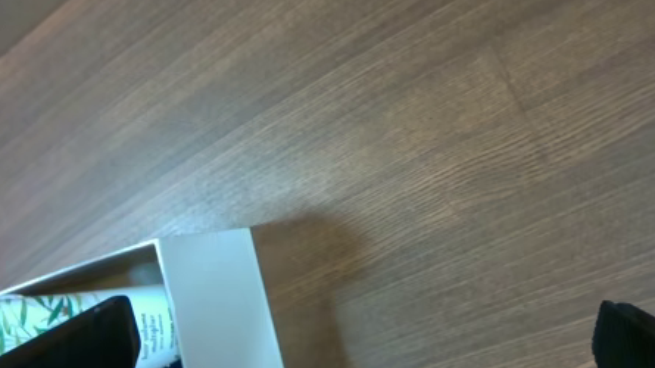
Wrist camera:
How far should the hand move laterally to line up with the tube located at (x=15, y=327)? 6.9 inches to the left.
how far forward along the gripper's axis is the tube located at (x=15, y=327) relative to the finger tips Roughly 3.9 inches.
